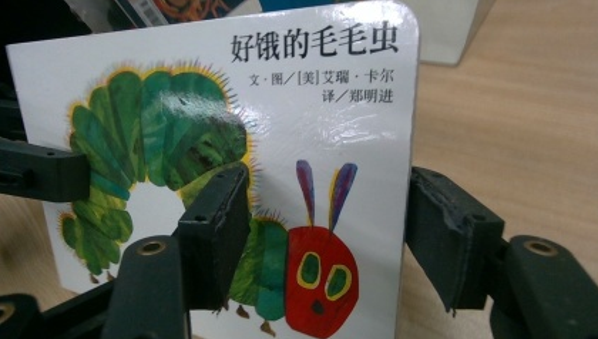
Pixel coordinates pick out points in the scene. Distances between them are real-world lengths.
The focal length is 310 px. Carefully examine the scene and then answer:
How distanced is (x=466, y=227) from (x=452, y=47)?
0.179 m

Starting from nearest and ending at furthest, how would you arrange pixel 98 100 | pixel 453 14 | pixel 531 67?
pixel 98 100 < pixel 531 67 < pixel 453 14

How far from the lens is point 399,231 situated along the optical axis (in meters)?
0.086

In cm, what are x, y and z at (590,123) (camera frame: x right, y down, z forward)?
(14.0, -2.2, 14.7)

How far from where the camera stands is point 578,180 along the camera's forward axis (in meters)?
0.134

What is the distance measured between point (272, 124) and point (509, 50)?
180 mm

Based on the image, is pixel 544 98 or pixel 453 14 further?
pixel 453 14

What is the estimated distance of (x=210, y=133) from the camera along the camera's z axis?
10.2 cm

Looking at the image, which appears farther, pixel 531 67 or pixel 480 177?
pixel 531 67

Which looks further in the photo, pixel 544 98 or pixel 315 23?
pixel 544 98

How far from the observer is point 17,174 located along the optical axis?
11.4cm

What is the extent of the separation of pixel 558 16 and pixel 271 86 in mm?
215

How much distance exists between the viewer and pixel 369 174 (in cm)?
8.5

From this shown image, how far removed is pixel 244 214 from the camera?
91 mm

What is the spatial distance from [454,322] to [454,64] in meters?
0.153

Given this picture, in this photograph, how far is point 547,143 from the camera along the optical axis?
14.8 centimetres

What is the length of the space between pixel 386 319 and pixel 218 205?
6.0cm

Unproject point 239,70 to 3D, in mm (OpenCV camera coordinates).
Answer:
(-18, -30, 94)

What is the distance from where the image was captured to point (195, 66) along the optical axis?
0.326 ft

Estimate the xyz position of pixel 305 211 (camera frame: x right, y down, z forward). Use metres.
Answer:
(0.002, 0.013, 0.094)

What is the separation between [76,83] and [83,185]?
4.5 centimetres

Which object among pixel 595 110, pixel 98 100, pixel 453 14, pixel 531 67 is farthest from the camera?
pixel 453 14

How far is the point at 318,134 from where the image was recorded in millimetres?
88
